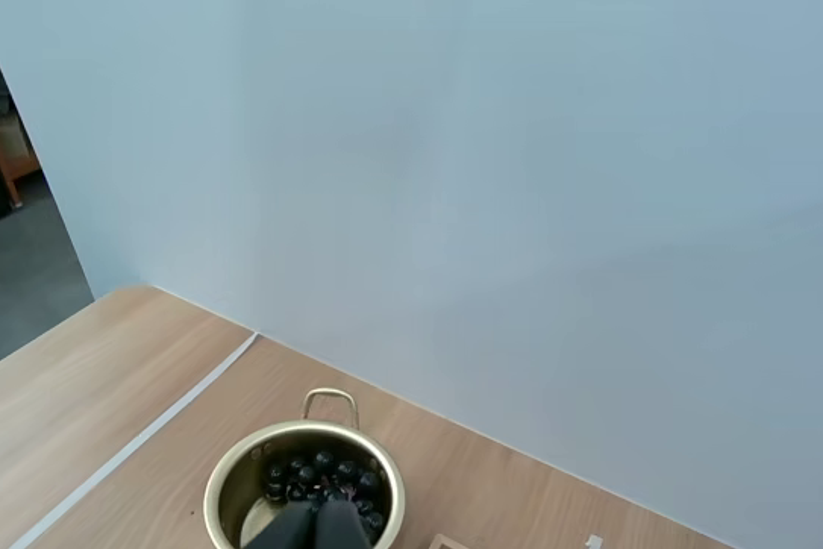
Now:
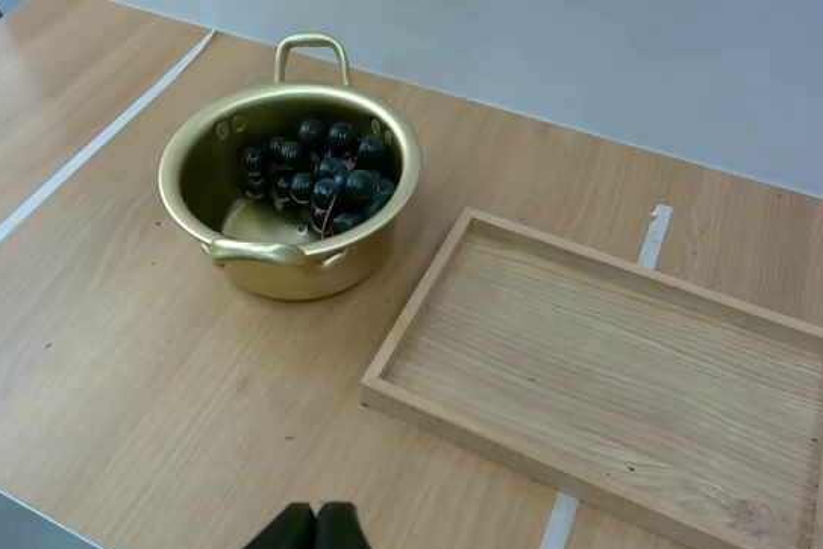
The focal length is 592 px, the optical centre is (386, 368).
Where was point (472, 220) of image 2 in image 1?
[441, 546]
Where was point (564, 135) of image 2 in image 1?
[522, 462]
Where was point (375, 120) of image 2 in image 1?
[373, 459]
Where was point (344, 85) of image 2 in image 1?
[353, 428]
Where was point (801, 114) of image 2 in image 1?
[696, 484]
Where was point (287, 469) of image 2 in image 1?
out of view
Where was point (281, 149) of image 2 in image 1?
[298, 470]
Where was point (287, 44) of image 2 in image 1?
[313, 393]
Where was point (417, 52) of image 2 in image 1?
[412, 382]
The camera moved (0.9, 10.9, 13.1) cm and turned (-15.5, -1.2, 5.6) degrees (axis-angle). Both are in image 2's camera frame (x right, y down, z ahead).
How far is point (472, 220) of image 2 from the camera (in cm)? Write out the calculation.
In image 1: (441, 546)
Lens distortion: small
Without the rotation = (441, 546) rotated by (15.5, 1.2, -5.6) degrees = (460, 375)
Disparity in y = 375 − 220 = 155 px
Pixels from centre = 375 − 368 = 7 px
Depth = (focal length × move down − pixels from centre × move ahead) ÷ disparity = (592 × 10.9 − 7 × 13.1) ÷ 155 = (6452.8 − 91.7) ÷ 155 = 6361.1 ÷ 155 = 41.0 cm
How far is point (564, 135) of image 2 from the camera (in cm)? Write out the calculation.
In image 1: (522, 462)
Lens distortion: small
Without the rotation = (522, 462) rotated by (15.5, 1.2, -5.6) degrees = (535, 287)
Disparity in y = 287 − 135 = 152 px
Pixels from centre = 287 − 368 = -81 px
Depth = (focal length × move down − pixels from centre × move ahead) ÷ disparity = (592 × 10.9 − (-81) × 13.1) ÷ 152 = (6452.8 − (-1061.1)) ÷ 152 = 7513.9 ÷ 152 = 49.4 cm
